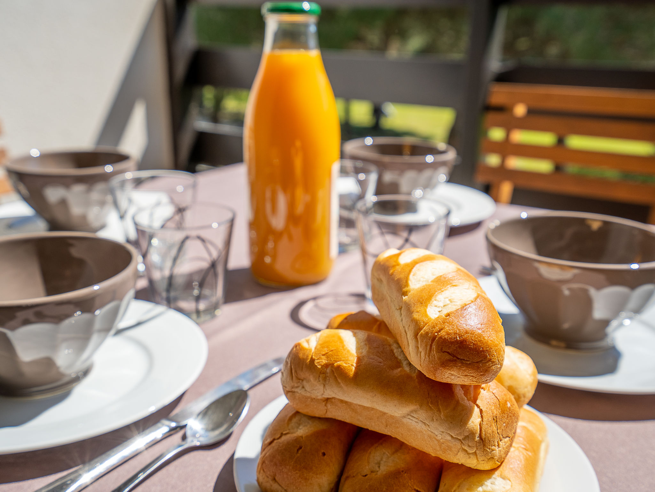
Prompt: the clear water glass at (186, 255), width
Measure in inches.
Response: 2.8 inches

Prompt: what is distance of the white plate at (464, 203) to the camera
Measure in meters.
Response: 0.908 meters

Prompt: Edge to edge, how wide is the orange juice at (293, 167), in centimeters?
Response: 8.0 centimeters

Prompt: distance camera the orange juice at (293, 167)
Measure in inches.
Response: 26.4 inches

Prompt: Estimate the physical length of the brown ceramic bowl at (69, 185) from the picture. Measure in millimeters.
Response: 117 millimeters

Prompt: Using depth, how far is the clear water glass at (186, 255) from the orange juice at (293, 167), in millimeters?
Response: 119 millimeters

